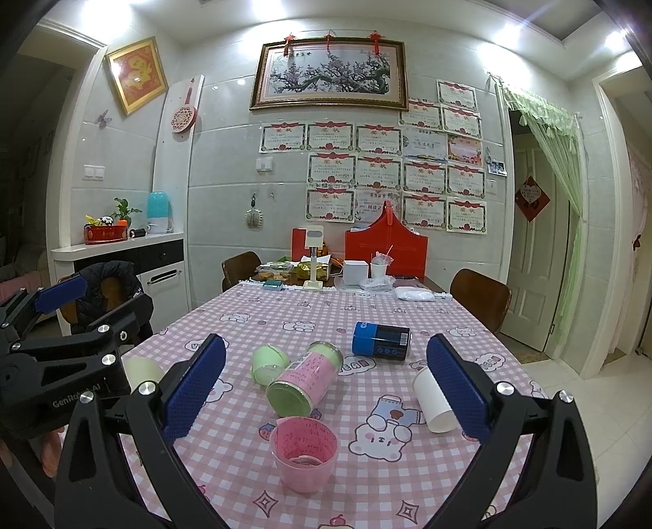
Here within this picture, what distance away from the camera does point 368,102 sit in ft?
4.103

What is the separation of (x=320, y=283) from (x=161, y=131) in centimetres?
165.9

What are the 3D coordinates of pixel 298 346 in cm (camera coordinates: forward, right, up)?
(51.4, -5.6, -17.4)

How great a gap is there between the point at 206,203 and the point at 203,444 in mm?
1534

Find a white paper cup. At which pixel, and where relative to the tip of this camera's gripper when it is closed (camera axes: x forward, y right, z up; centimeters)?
(434, 405), offset (13.9, 14.1, -14.6)

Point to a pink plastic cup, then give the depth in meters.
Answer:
(304,452), 0.231 meters

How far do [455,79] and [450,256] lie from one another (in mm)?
1206

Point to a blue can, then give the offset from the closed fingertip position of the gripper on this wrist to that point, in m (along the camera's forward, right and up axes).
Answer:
[381,340], offset (0.324, 0.105, -0.106)

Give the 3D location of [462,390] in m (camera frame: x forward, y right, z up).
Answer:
(0.074, 0.051, -0.046)

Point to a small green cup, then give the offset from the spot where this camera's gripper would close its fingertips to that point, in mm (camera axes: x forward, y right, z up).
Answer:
[267, 364], offset (229, -90, -116)

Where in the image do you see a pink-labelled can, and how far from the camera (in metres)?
(306, 381), 0.303 metres

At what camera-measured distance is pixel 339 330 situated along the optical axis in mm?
603

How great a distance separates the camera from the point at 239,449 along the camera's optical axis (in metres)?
0.233

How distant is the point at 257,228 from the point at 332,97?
933 mm

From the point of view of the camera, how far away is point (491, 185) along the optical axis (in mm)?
1264

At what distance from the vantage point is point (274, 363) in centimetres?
36.3

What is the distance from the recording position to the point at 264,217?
1.459m

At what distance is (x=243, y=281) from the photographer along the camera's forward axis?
0.971 metres

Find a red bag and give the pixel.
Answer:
[385,248]

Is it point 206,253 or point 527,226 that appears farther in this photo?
point 527,226

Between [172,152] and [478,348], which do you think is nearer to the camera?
[478,348]

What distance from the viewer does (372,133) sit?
1.302 meters

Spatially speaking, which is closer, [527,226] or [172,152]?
[172,152]
